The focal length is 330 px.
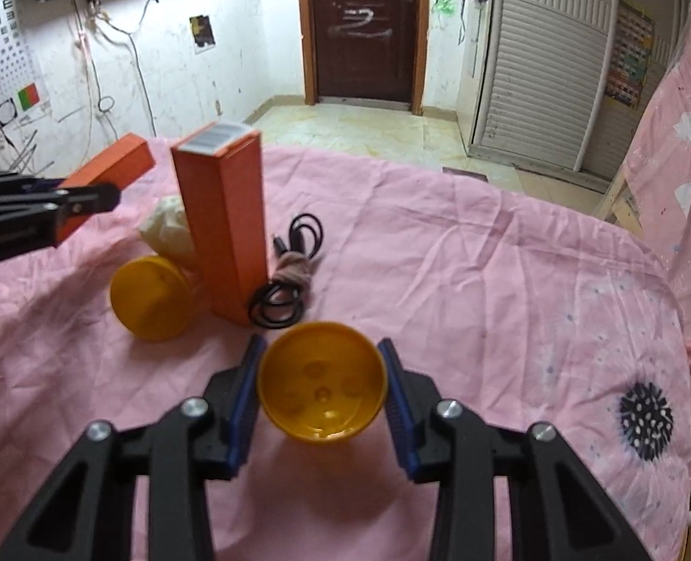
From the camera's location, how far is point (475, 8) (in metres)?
1.271

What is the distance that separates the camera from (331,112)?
2215 millimetres

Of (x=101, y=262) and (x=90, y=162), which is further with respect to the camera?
(x=101, y=262)

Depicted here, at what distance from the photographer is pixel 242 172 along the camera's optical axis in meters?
0.099

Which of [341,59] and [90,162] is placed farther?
[341,59]

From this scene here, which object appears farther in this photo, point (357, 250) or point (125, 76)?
point (125, 76)

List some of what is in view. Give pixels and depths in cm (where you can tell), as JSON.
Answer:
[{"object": "bench", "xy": [475, 265], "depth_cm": 18.1}, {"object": "black cable", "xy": [286, 275]}, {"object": "yellow cup", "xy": [323, 387], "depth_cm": 11.1}]

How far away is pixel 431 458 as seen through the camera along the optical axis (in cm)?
6.8

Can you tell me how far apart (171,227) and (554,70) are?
2024 mm

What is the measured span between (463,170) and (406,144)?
0.413m

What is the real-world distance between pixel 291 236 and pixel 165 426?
12.9 centimetres

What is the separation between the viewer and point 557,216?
0.667ft

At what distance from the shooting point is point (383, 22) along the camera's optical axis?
181.9 cm

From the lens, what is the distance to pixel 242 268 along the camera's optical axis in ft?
0.416

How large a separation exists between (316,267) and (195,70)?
1758mm

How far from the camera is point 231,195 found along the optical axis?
0.326 feet

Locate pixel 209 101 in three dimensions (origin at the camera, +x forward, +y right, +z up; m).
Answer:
(1.541, -0.758, 1.018)

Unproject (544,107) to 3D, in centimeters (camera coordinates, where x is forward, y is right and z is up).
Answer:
(144.5, 118.2, 97.8)
